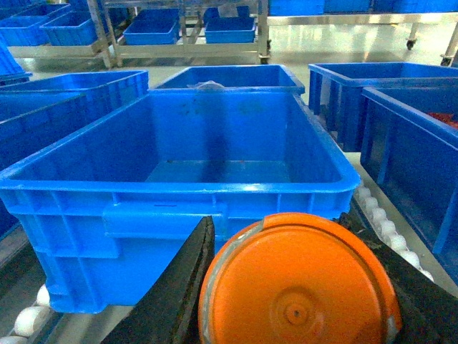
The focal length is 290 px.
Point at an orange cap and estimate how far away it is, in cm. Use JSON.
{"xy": [298, 282], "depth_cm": 6.4}
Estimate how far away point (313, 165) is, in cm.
36.5
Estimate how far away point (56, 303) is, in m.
0.312
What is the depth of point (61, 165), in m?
0.329
